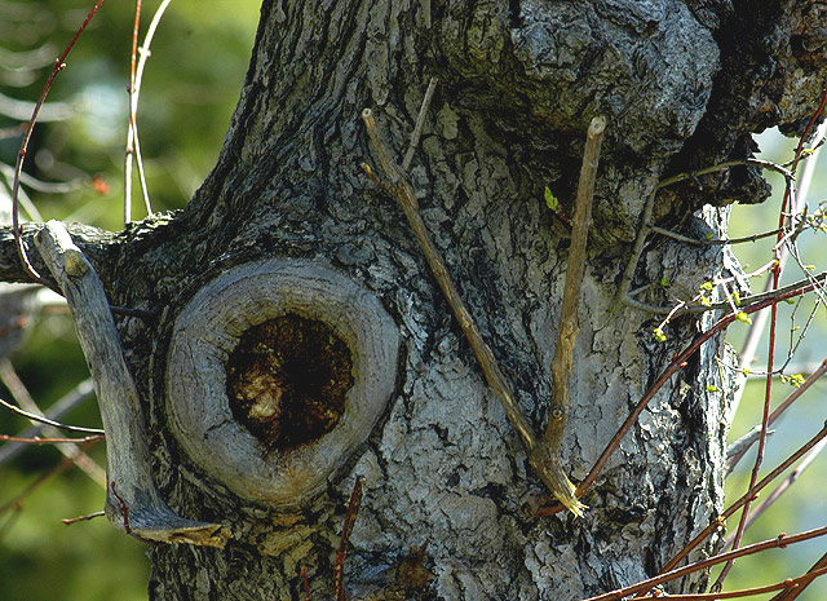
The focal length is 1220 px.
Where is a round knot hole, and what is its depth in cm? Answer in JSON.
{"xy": [288, 380], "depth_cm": 94.9}
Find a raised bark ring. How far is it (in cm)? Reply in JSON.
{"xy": [211, 370], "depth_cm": 94.2}
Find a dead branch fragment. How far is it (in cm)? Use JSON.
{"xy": [467, 322], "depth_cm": 94.5}
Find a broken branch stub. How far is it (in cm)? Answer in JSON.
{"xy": [118, 402], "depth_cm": 94.1}
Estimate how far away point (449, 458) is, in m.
0.944
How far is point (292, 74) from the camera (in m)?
1.043
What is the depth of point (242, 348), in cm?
94.9
